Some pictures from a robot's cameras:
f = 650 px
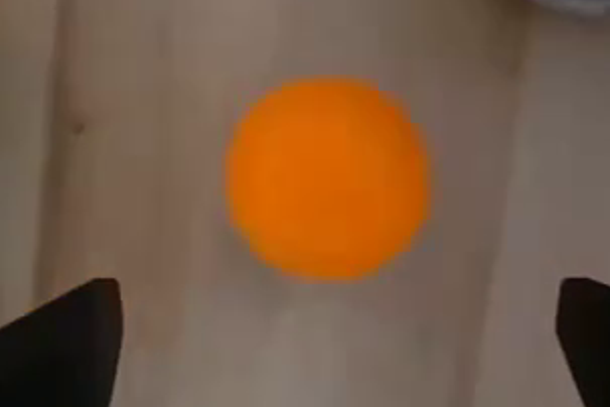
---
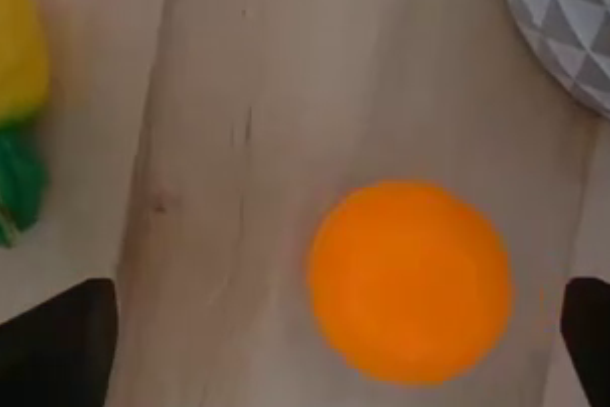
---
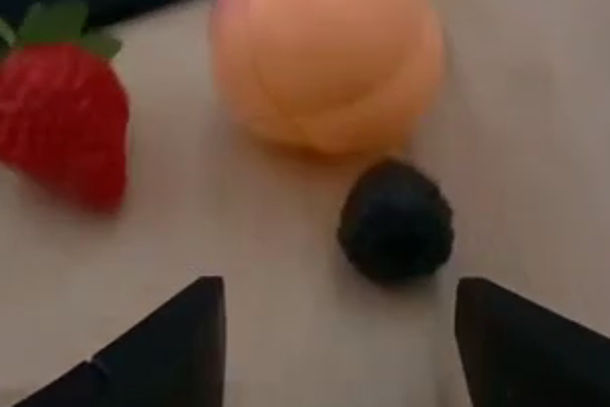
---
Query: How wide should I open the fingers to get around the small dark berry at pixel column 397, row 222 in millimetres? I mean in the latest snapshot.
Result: 24 millimeters
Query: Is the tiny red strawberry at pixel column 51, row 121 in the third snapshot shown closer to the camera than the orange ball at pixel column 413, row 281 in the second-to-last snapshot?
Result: yes
